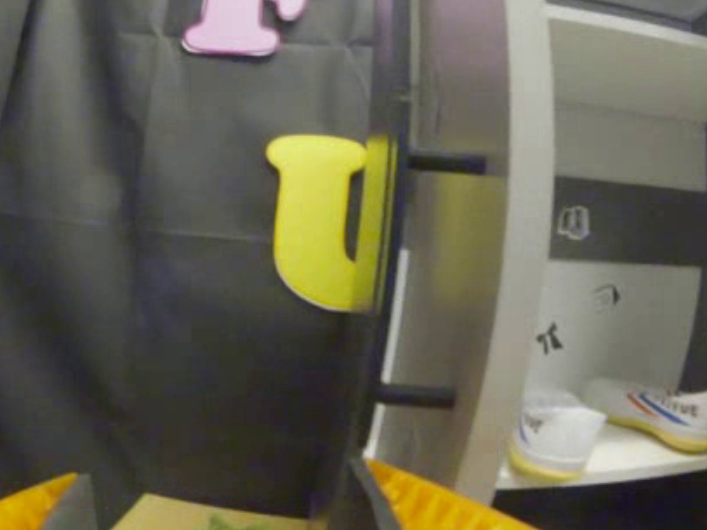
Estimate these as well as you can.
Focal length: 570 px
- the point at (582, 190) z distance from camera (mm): 738
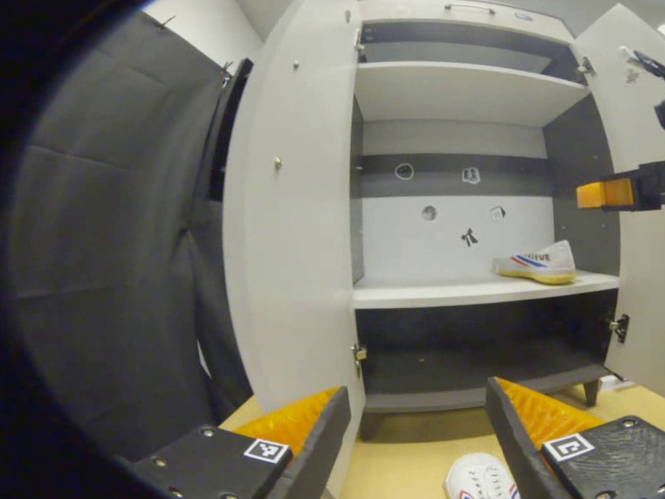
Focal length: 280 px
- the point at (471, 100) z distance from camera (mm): 504
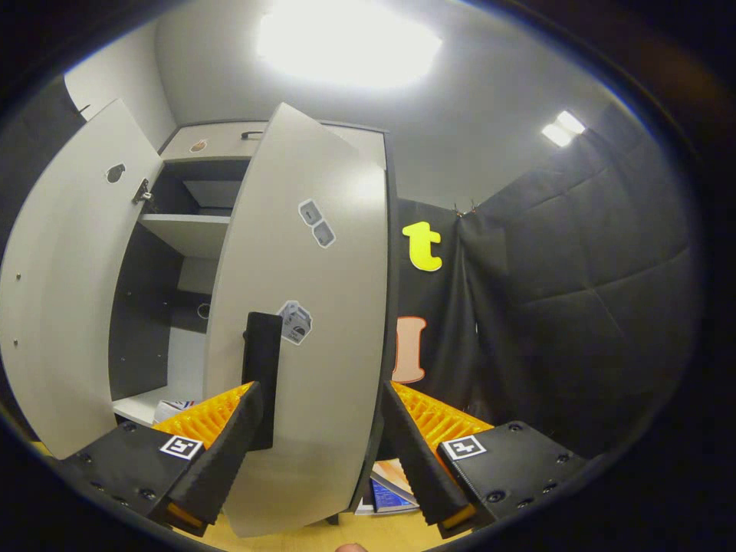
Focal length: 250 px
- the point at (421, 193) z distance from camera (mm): 1314
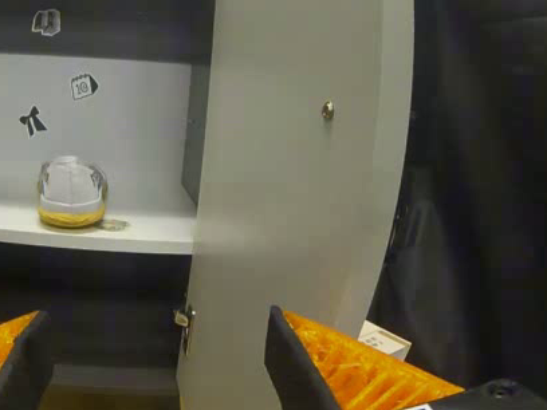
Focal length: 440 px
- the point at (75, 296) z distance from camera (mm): 565
